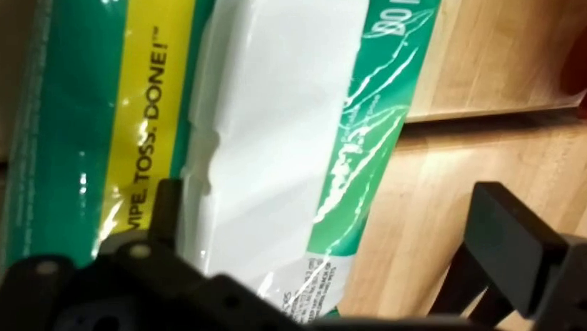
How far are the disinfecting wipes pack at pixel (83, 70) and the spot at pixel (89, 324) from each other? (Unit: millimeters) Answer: around 65mm
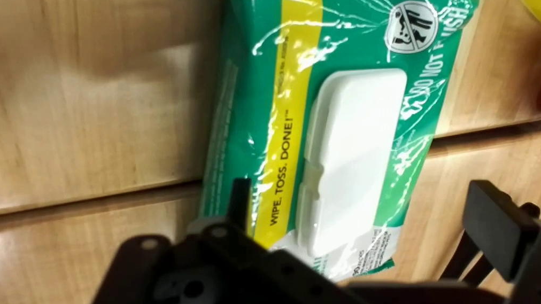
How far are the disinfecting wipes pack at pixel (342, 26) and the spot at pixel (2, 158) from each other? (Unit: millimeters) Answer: around 179mm
